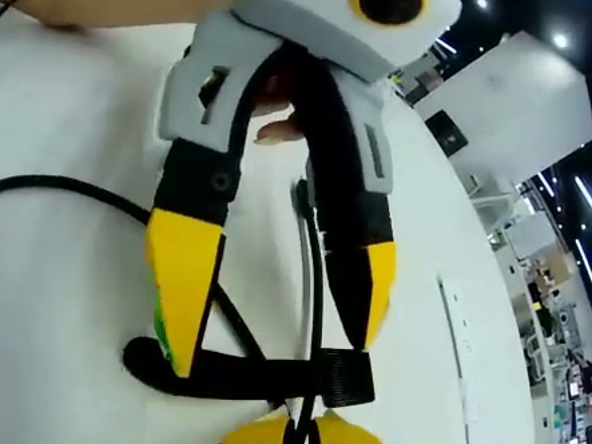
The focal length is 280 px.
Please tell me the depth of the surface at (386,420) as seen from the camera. about 14.2 cm
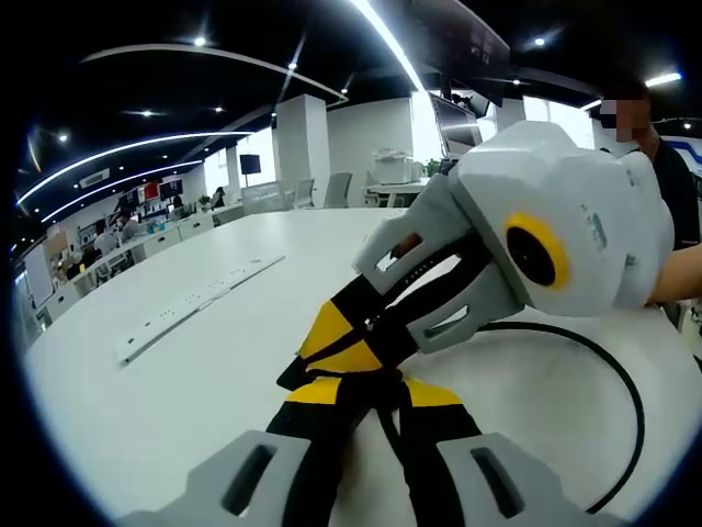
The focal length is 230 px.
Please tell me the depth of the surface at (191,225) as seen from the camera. about 177.9 cm
